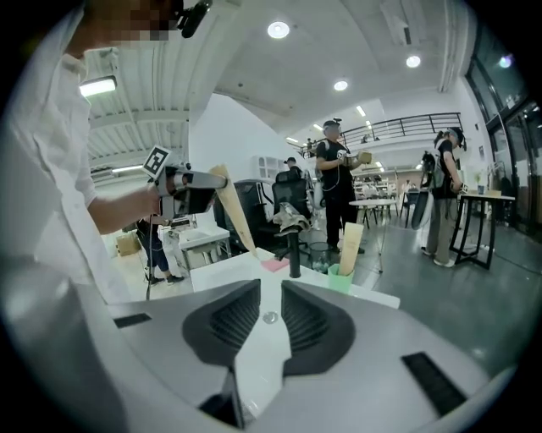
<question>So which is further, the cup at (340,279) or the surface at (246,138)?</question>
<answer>The surface at (246,138)</answer>
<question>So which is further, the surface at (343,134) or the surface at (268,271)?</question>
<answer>The surface at (343,134)</answer>
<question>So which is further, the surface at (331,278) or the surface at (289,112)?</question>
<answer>The surface at (289,112)</answer>
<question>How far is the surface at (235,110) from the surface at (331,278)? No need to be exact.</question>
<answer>3.9 m</answer>
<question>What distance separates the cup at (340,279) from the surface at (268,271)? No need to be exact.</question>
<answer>0.3 m</answer>
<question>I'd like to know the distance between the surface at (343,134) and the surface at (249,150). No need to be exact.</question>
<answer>5.0 m</answer>
